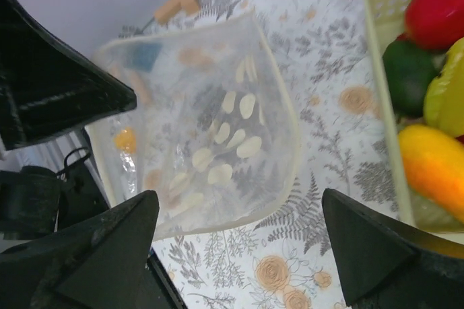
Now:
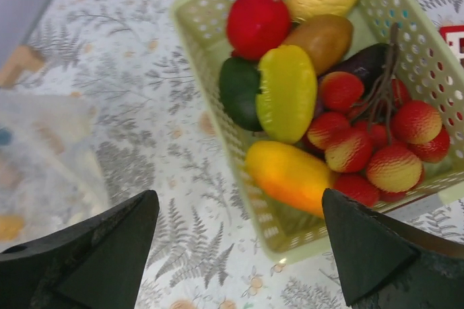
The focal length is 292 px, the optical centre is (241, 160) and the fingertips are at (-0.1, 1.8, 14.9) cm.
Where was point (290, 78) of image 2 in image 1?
out of view
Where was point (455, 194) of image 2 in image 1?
out of view
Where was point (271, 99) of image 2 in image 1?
[450, 85]
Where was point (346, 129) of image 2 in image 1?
out of view
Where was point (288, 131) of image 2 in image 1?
[458, 121]
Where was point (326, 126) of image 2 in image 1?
out of view
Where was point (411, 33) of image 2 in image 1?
out of view
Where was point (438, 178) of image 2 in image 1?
out of view
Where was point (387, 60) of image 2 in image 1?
out of view
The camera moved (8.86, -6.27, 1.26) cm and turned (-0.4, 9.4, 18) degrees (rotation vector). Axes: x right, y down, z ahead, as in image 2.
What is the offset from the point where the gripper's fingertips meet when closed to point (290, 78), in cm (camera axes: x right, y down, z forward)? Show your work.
Match in image 1: out of view, so can't triangulate
Estimated depth ~ 26.1 cm
Right of the camera = (x - centre x) * depth / focal length = (290 - 241) * 26.1 / 292 = 4.4 cm
Down from the camera = (y - centre y) * depth / focal length = (78 - 160) * 26.1 / 292 = -7.3 cm
From the fingertips = (right, down, depth) - fingertips = (4.4, -7.3, 26.1) - (-0.1, 1.8, 14.9) = (4.5, -9.1, 11.2) cm
Between the fingers? no
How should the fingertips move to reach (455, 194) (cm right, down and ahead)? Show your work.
Match in image 1: out of view, so can't triangulate
Estimated depth ~ 21.9 cm
Right of the camera ~ 16.3 cm
Down from the camera ~ 2.6 cm
From the fingertips = (right, down, depth) - fingertips = (16.3, 2.6, 21.9) - (-0.1, 1.8, 14.9) = (16.4, 0.8, 7.0) cm
Between the fingers? no
